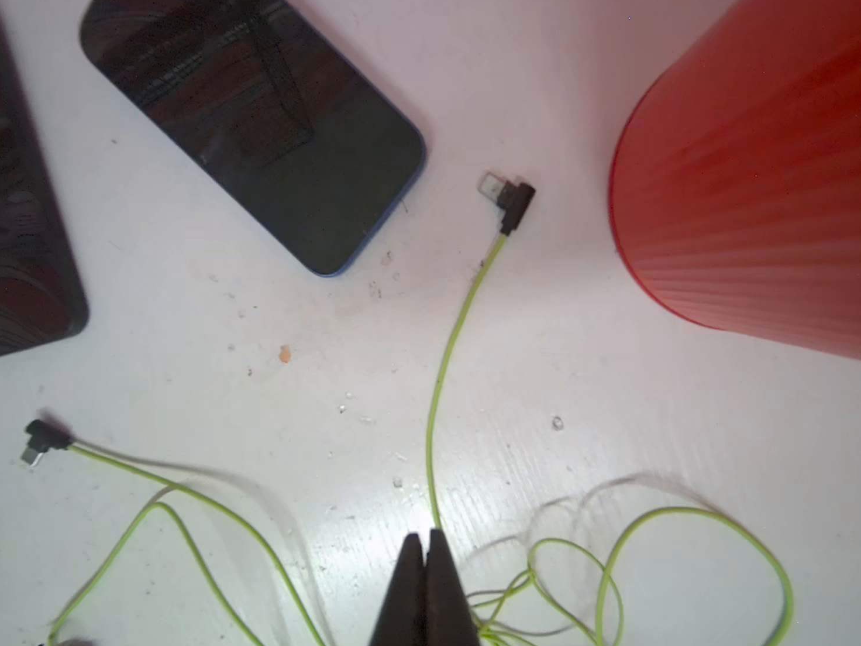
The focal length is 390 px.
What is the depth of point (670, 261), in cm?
12.8
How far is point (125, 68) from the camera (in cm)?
17.4
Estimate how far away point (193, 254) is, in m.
0.185
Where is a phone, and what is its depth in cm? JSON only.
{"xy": [207, 50], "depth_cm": 16.9}
